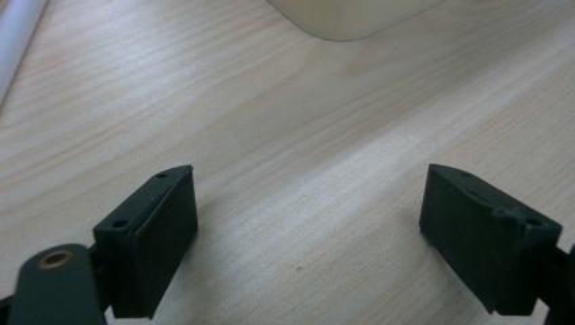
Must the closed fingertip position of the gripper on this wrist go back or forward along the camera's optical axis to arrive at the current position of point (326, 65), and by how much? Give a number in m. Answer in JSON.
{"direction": "forward", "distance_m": 0.027}

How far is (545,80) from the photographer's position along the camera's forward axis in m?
0.138

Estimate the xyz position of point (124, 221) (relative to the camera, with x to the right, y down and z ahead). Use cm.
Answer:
(-3.4, 1.2, 6.1)

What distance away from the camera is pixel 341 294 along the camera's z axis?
0.301 ft

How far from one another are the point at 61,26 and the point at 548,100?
0.241m

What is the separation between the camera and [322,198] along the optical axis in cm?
10.8

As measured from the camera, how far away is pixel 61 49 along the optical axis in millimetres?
145

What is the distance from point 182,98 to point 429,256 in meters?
0.116

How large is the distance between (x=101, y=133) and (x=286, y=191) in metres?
0.081

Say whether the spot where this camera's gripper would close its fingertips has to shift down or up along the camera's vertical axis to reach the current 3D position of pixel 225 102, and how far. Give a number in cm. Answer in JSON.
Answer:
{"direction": "up", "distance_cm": 3.4}

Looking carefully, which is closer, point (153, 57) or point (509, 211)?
point (509, 211)

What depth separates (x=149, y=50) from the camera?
145mm

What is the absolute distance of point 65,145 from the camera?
11.8cm

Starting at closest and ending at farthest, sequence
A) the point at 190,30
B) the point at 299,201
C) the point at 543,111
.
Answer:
the point at 299,201, the point at 543,111, the point at 190,30

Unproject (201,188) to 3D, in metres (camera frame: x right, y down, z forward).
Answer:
(-0.032, 0.010, 0.109)

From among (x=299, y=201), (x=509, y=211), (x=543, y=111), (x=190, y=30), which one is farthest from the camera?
(x=190, y=30)

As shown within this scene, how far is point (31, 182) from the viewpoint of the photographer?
0.360 feet

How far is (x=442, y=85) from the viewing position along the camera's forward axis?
13.5cm

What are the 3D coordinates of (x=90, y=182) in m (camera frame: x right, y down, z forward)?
(-0.074, 0.007, 0.110)

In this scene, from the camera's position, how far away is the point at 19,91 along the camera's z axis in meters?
0.131

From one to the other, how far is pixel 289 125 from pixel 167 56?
0.239 ft

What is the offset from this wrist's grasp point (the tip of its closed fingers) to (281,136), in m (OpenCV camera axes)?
(-0.012, -0.018, 0.007)

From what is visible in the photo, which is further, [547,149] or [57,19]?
[57,19]

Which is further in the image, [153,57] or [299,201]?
[153,57]

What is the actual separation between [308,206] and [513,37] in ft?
0.476

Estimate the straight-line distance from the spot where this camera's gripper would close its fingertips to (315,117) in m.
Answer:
0.030

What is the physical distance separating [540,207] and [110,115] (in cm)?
17.3
